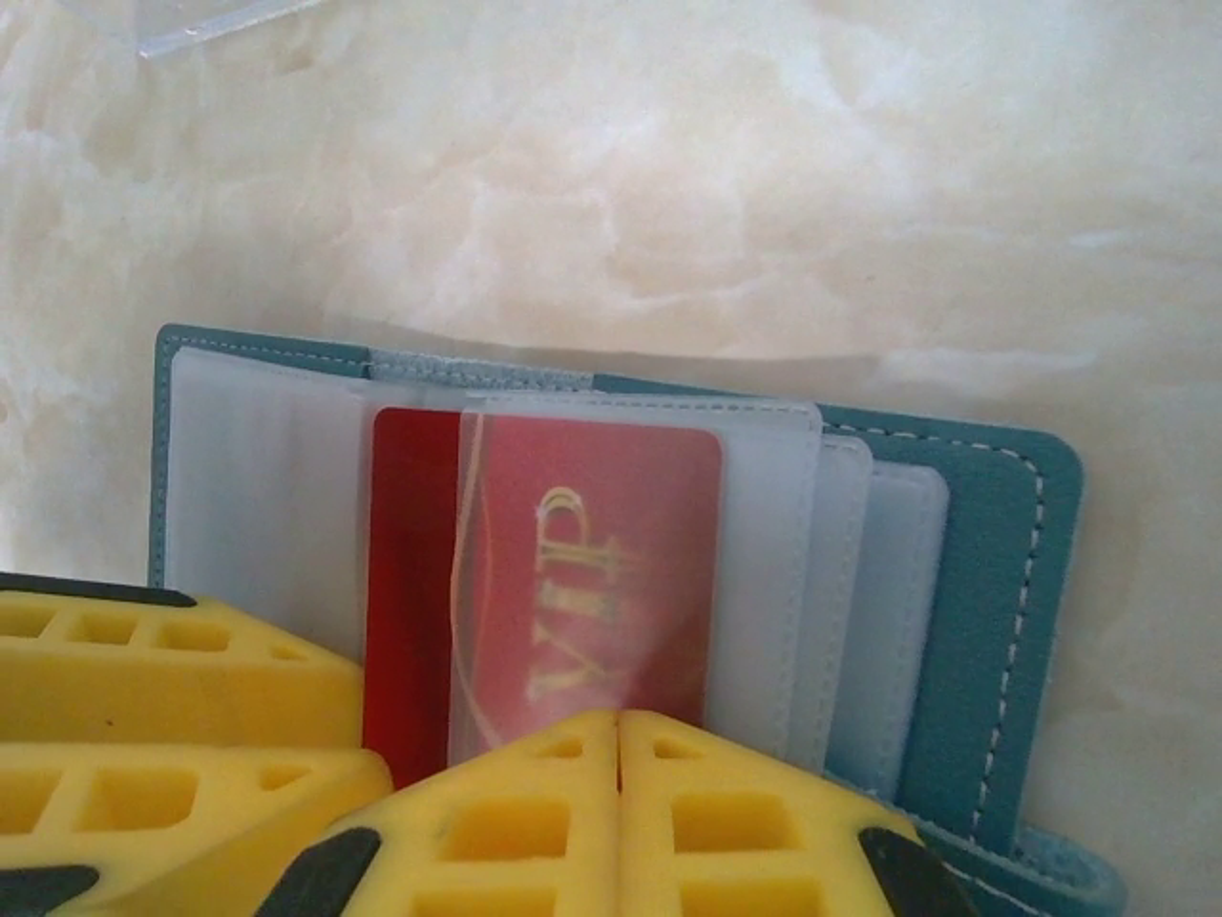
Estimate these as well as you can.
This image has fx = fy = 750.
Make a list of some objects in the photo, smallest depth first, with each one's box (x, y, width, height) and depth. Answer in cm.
- teal card holder: [149, 325, 978, 592]; 7.8 cm
- red plastic card: [454, 415, 268, 343]; 9.6 cm
- red plastic card: [363, 409, 97, 378]; 10.8 cm

